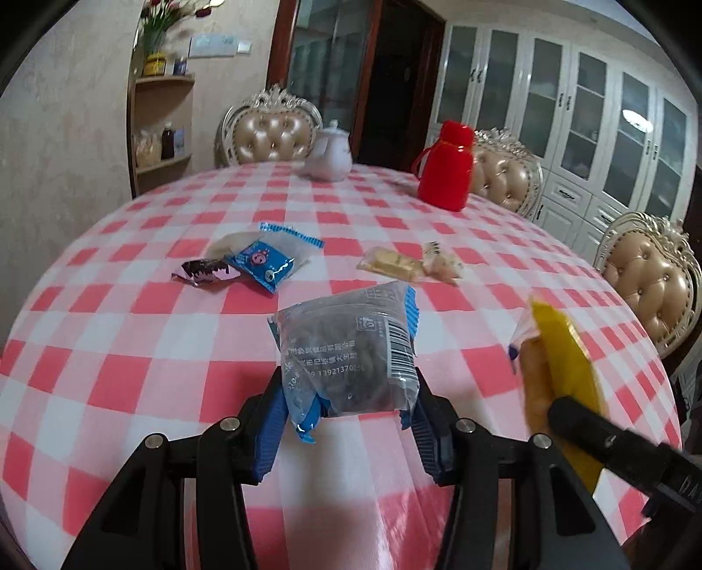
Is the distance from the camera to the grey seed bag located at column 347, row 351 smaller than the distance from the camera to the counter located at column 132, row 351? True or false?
True.
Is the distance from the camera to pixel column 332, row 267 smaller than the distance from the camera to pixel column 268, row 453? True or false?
False.
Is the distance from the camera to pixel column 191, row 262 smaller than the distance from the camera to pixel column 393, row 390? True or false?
False.
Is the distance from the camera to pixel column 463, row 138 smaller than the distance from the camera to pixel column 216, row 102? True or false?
True.
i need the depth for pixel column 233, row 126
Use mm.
Roughly 1060 mm.
